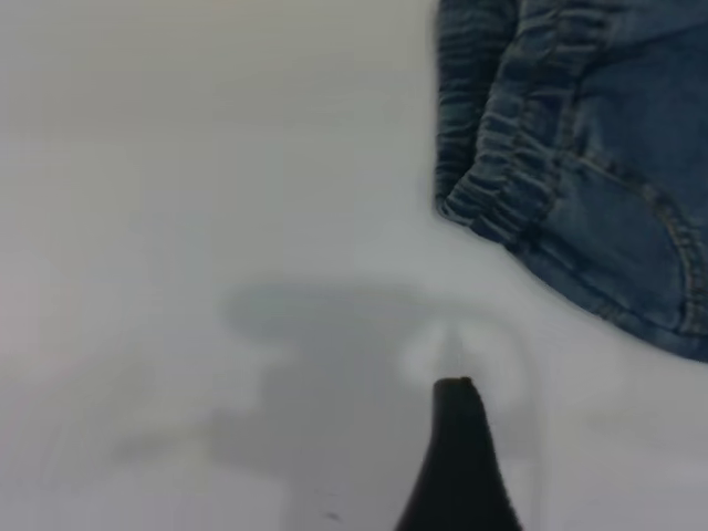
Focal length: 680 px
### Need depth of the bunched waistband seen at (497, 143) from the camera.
Its depth is about 31 centimeters.

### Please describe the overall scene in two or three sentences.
A blue denim garment with a gathered waistband lies on a pale, smooth surface and extends beyond the upper right of the frame. A dark gripper finger rises from the bottom edge, and a soft grey shadow or reflection is visible on the surface.

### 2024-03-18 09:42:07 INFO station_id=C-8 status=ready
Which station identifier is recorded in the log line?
The recorded station identifier is C-8.

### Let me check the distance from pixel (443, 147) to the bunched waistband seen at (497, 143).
Roughly 3 centimeters in a straight line.

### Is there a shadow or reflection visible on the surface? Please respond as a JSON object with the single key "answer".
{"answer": "yes"}

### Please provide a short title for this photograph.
Denim Garment on a Pale Surface

